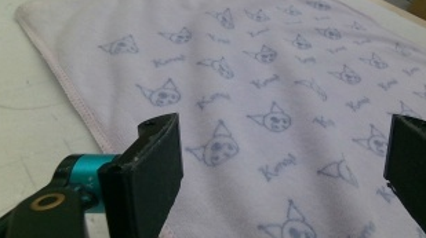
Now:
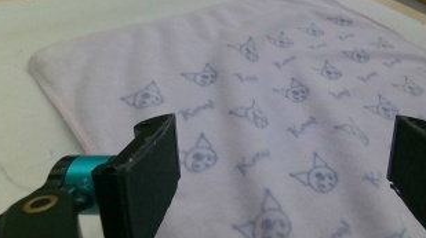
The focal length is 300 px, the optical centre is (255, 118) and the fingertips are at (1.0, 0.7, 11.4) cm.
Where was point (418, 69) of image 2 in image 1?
[386, 48]
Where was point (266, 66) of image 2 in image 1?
[240, 34]
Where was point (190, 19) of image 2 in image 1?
out of view
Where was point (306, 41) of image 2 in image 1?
[283, 18]
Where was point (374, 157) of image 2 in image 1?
[330, 111]
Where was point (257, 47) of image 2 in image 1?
[233, 18]
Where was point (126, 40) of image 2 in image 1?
[110, 2]
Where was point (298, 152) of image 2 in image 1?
[258, 99]
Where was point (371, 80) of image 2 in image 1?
[339, 53]
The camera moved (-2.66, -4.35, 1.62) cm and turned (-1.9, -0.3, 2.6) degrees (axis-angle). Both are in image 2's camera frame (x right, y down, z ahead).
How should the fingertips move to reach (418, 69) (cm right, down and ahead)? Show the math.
Match in image 1: (386, 48)
Lens distortion: small
Corrected for the turn = (386, 48) rotated by (1.9, 0.3, -2.6) degrees = (385, 31)
Disparity in y = 31 - 69 = -38 px
Pixels from centre = 31 - 118 = -87 px
Depth = (focal length · move down - pixels from centre · move ahead) / disparity = (300 · (-4.35) - (-87) · 1.62) / (-38) = (-1305 - (-140.94)) / (-38) = -1164.06 / (-38) = 30.6 cm
Right of the camera = (x - centre x) · depth / focal length = (418 - 255) · 30.6 / 300 = 16.6 cm
Down from the camera = (y - centre y) · depth / focal length = (69 - 118) · 30.6 / 300 = -5.0 cm
Offset = (right, down, depth) - fingertips = (16.6, -5.0, 30.6) - (1.0, 0.7, 11.4) = (15.6, -5.7, 19.2) cm
Is that point where the fingertips would close? no
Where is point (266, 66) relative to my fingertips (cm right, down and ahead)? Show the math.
Match in image 1: (240, 34)
Lens distortion: small
Corrected for the turn = (240, 34) rotated by (1.9, 0.3, -2.6) degrees = (237, 24)
Disparity in y = 24 - 66 = -42 px
Pixels from centre = 24 - 118 = -94 px
Depth = (focal length · move down - pixels from centre · move ahead) / disparity = (300 · (-4.35) - (-94) · 1.62) / (-42) = (-1305 - (-152.28)) / (-42) = -1152.72 / (-42) = 27.4 cm
Right of the camera = (x - centre x) · depth / focal length = (266 - 255) · 27.4 / 300 = 1.0 cm
Down from the camera = (y - centre y) · depth / focal length = (66 - 118) · 27.4 / 300 = -4.7 cm
Offset = (right, down, depth) - fingertips = (1.0, -4.7, 27.4) - (1.0, 0.7, 11.4) = (0.0, -5.4, 16.0) cm
Is that point where the fingertips would close? no
